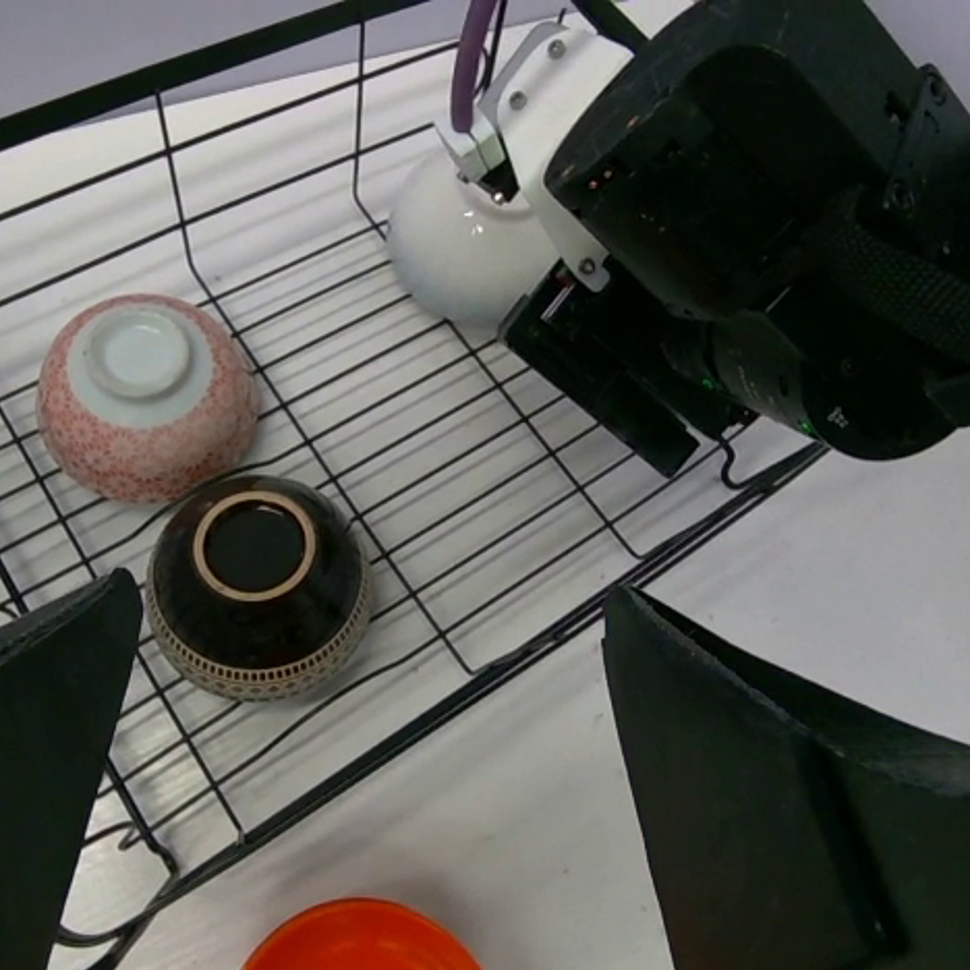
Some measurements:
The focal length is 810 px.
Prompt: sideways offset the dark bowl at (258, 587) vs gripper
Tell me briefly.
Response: 5.8 cm to the left or so.

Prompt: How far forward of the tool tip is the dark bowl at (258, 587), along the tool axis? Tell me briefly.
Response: 11.4 cm or so.

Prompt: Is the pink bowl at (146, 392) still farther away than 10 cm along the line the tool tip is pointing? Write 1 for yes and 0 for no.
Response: 1

